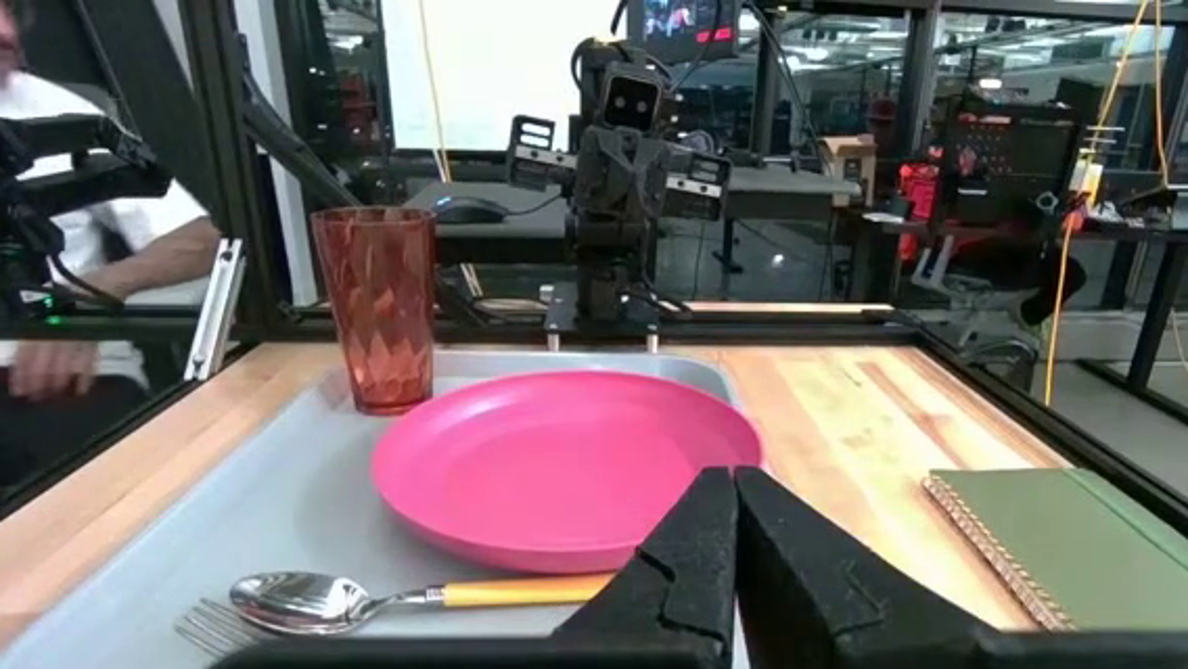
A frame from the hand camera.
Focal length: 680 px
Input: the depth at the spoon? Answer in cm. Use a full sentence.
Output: As far as I can tell, the spoon is 35.5 cm from the camera.
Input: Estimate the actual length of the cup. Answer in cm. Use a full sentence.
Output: Physically, the cup is about 16.9 cm in length.
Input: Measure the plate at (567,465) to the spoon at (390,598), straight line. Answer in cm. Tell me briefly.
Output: Straight-line distance, the plate to the spoon: 16.3 cm.
